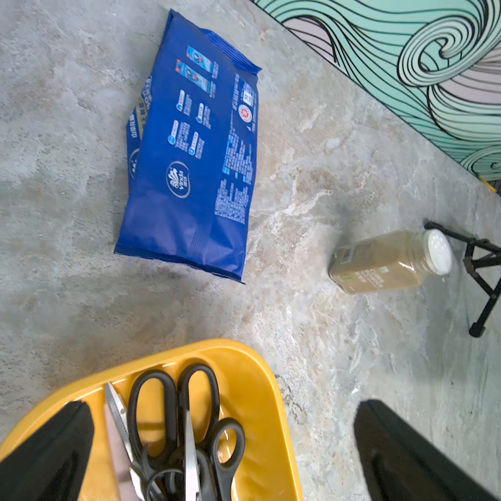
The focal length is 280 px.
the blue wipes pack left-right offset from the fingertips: left 26 mm
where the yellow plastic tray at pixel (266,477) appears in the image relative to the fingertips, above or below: below
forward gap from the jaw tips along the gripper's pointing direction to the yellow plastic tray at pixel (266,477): 52 mm
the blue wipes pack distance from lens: 232 mm
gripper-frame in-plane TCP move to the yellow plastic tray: right 31 mm; down 138 mm
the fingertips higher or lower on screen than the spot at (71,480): higher
